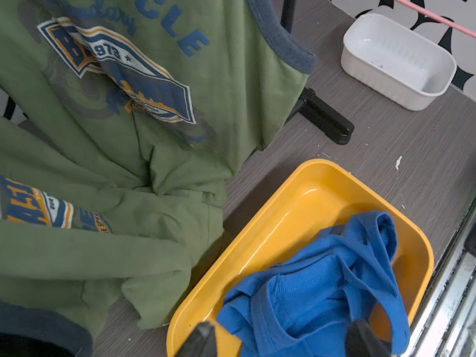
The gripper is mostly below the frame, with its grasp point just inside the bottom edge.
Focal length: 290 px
The yellow tray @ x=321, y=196 lies ahead of the gripper tips, along the gripper axis, by 39.0 centimeters.
The lateral correction needed for the yellow tray is to the right.
